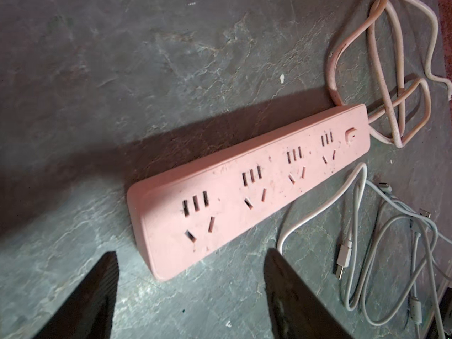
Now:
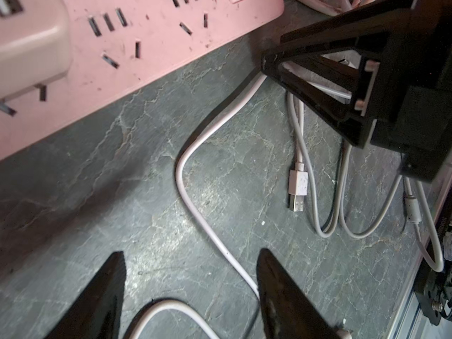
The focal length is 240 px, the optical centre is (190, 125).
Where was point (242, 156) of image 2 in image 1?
[313, 245]
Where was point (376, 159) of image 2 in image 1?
[394, 260]
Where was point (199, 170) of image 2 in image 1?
[288, 253]
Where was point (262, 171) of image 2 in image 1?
[323, 259]
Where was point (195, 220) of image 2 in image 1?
hidden
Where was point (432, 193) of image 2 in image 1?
[430, 297]
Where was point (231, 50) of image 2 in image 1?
hidden
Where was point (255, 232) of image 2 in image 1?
hidden
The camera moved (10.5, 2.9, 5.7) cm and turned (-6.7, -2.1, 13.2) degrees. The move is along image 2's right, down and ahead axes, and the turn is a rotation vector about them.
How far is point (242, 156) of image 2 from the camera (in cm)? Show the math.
Same point in image 1: (313, 245)
Lens distortion: small, but non-square pixels can throw off triangulation
Estimated depth: about 17.4 cm
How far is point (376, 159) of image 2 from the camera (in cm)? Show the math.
Same point in image 1: (394, 260)
Lens distortion: small, but non-square pixels can throw off triangulation
Estimated depth: about 26.6 cm
